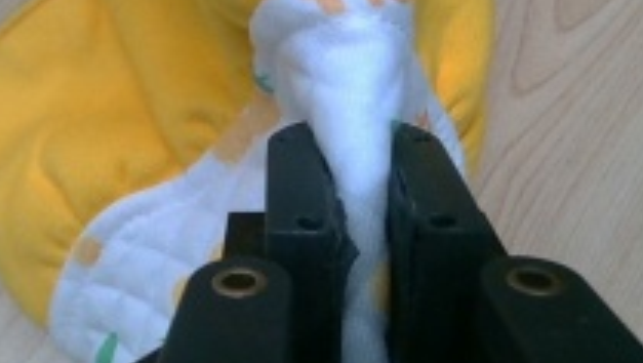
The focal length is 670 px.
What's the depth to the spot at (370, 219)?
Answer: 92 mm from the camera.
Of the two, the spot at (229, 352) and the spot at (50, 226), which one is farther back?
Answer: The spot at (50, 226) is deeper.
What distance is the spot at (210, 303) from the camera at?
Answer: Maybe 69 mm.
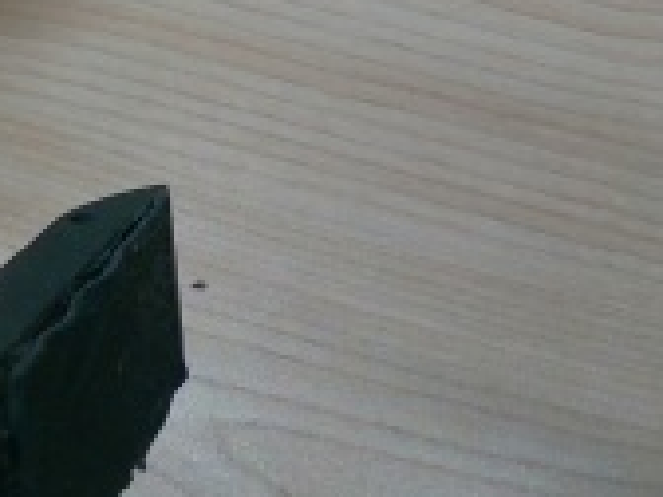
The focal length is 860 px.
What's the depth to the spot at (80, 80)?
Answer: 185 mm from the camera.
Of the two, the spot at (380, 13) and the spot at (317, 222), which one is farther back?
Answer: The spot at (380, 13) is deeper.
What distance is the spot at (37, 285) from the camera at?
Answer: Maybe 78 mm.
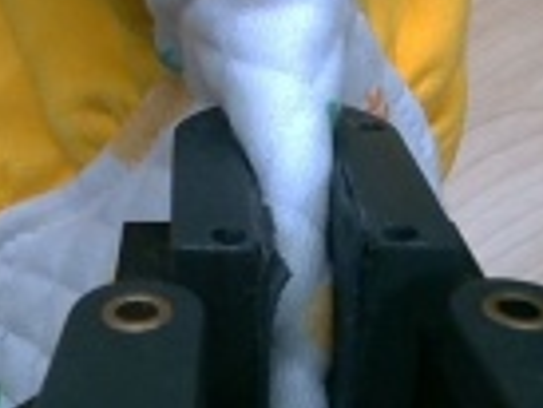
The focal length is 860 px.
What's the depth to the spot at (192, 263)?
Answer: 79 mm from the camera.
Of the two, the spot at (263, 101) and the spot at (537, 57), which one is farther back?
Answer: The spot at (537, 57) is deeper.
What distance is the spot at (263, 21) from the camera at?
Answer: Maybe 92 mm.
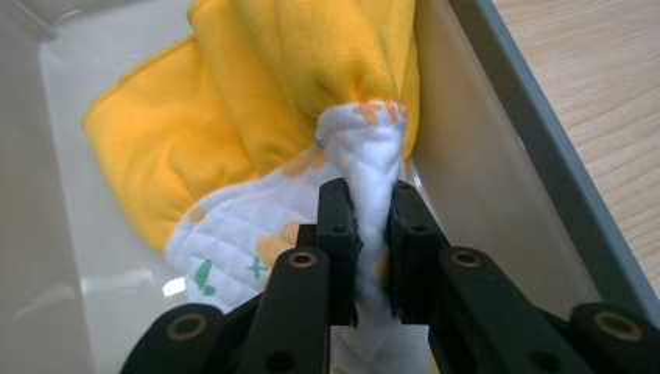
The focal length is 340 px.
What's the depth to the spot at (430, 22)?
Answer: 120 mm from the camera.
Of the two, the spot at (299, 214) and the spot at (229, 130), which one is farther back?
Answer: The spot at (229, 130) is deeper.
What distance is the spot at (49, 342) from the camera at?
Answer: Maybe 139 mm.
